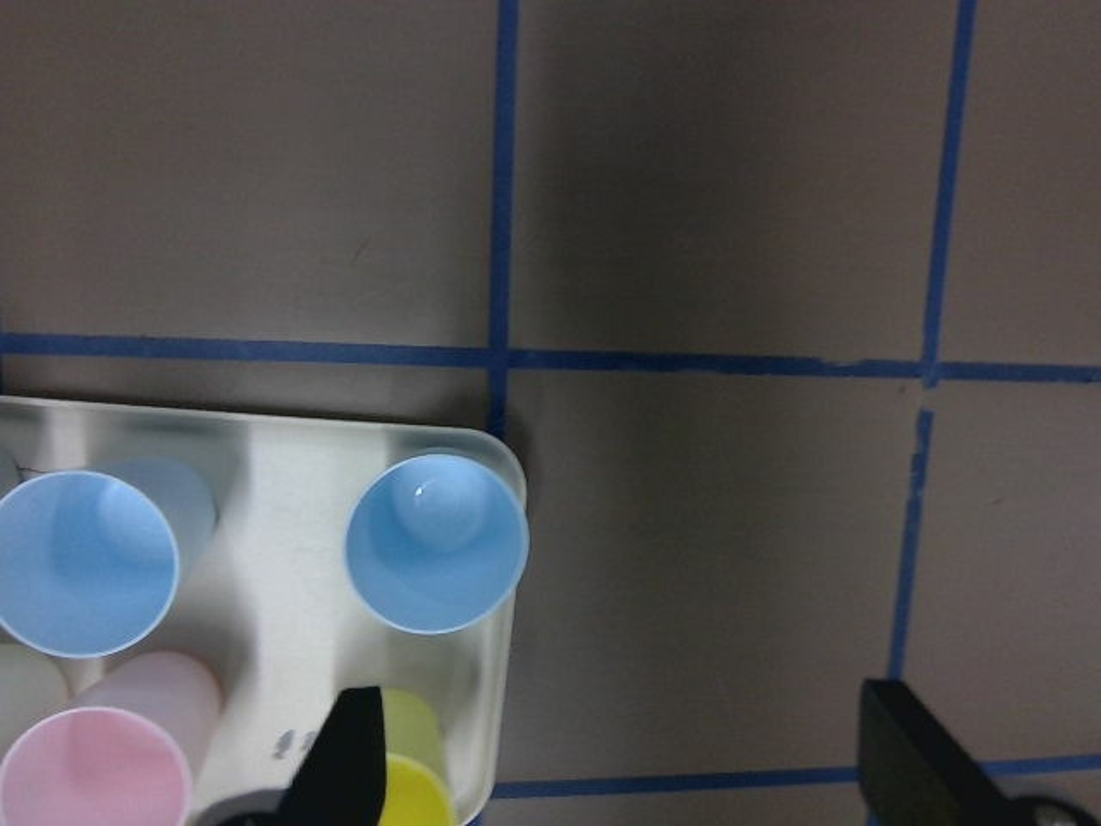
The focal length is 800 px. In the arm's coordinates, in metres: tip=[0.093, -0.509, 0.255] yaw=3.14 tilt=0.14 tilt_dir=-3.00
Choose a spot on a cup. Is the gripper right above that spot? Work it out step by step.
Cup: at (100, 542)
Spot straight below the gripper: (514, 484)
Error right in the picture ≈ -0.202 m
Error up in the picture ≈ -0.018 m
Picture right, in the arm's axes = (cos(yaw), sin(yaw)) = (cos(3.14), sin(3.14)) = (-1.000, 0.002)
Picture up, in the arm's axes = (-sin(yaw), cos(yaw)) = (-0.002, -1.000)
Move = error right × picture right + error up × picture up = -0.202 × (-1.000, 0.002) + (-0.018) × (-0.002, -1.000) = (0.202, 0.018) m
Goal = tip + move = (0.093, -0.509) + (0.202, 0.018) = (0.295, -0.491) m
Length of the move = √(0.202² + 0.018²) = 0.203 m
Lined up (within 0.02 m)? 0.203 ≥ 0.02, so no
